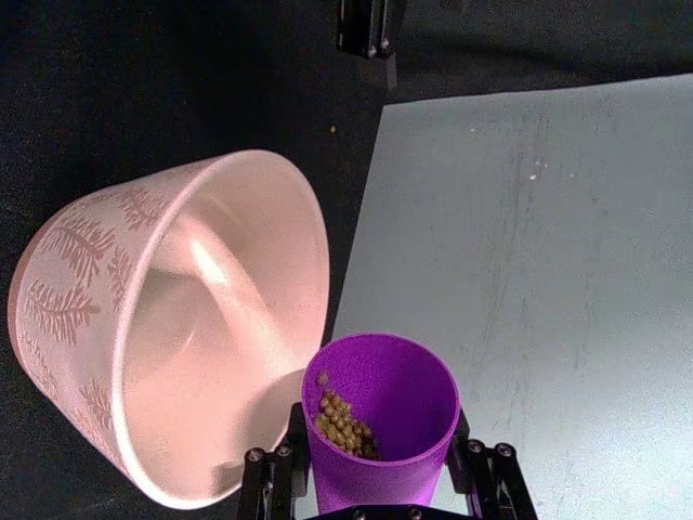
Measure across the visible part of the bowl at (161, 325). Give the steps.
True size ≈ 12.4 cm
Edges: (76, 426), (305, 179)
Size in the image = √((305 − 76)² + (426 − 179)²) = 337 px
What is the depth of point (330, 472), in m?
0.135
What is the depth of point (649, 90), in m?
0.716
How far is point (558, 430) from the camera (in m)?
0.625
